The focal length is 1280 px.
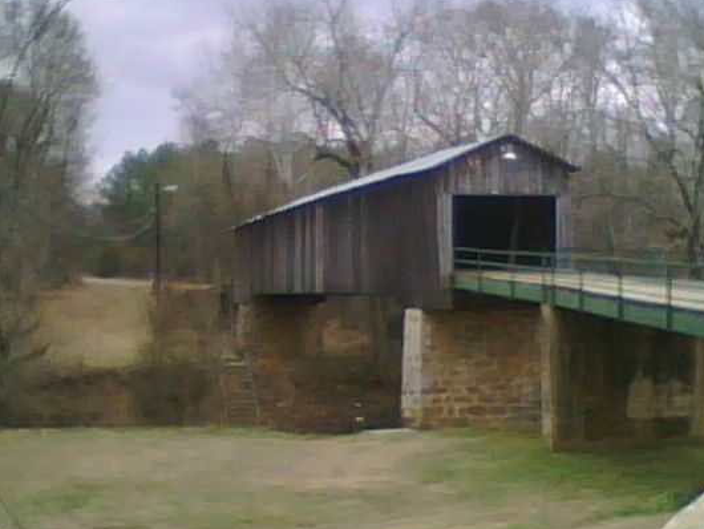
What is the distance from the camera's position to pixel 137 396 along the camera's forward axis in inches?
1571

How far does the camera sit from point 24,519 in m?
14.4

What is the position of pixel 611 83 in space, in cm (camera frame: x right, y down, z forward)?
(790, -552, 3883)

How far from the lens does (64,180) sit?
44611 mm

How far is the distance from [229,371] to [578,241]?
12.0 m

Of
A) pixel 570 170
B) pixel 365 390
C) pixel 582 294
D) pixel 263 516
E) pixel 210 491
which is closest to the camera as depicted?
pixel 263 516

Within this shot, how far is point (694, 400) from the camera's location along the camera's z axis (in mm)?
23082

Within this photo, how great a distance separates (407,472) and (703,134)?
18.1m

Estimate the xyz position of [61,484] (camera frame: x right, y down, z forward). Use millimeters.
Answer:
(-4165, 3155, 18426)

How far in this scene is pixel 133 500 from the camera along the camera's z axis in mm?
16338

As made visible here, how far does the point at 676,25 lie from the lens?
1375 inches

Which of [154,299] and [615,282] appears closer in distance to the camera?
[615,282]

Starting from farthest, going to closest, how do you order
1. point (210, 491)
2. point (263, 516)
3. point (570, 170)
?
point (570, 170), point (210, 491), point (263, 516)

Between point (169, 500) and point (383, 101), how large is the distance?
32.2m

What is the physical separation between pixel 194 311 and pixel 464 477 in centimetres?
2928

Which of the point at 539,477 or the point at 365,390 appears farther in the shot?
the point at 365,390

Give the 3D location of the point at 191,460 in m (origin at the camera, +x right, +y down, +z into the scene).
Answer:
(-2.69, 3.29, 21.56)

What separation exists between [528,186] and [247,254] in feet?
50.8

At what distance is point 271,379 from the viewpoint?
42069 millimetres

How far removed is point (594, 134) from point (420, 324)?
15.1 meters

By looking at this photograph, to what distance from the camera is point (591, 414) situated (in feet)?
73.3

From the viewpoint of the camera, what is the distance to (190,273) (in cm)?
5423

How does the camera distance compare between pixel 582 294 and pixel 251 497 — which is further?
pixel 582 294
